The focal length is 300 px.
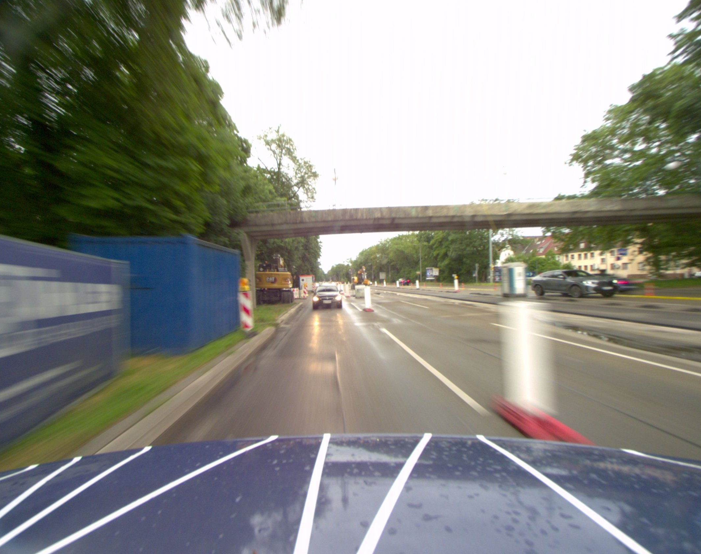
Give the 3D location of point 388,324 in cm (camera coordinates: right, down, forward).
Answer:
(137, 177, 1133)

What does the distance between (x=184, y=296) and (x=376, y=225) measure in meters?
13.6

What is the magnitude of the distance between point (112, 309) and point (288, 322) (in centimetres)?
842

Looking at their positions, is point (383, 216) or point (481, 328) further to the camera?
point (383, 216)

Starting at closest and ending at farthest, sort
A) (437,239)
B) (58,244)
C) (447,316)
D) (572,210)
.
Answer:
(58,244), (447,316), (572,210), (437,239)

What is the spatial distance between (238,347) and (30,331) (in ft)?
15.4

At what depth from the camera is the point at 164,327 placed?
5434 mm

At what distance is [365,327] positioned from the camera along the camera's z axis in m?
10.6

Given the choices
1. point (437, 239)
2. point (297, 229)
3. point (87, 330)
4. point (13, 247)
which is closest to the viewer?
point (87, 330)

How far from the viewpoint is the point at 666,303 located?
46.9 feet

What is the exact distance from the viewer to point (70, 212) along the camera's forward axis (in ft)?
23.9

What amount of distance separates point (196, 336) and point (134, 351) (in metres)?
1.12

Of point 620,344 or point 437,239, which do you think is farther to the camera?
point 437,239

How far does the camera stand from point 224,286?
7.34 m

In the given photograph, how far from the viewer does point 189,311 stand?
5.51 m

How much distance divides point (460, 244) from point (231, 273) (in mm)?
53182

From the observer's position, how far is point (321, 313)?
15.4 meters

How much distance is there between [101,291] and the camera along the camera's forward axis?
4.03 meters

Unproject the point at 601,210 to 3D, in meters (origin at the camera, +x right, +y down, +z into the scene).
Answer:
(14.44, -3.83, 18.67)

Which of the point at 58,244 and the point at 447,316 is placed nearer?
the point at 58,244

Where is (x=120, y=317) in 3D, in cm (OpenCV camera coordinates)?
(-398, 69, 483)

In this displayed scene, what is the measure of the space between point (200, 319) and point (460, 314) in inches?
420

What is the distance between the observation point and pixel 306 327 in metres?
10.9
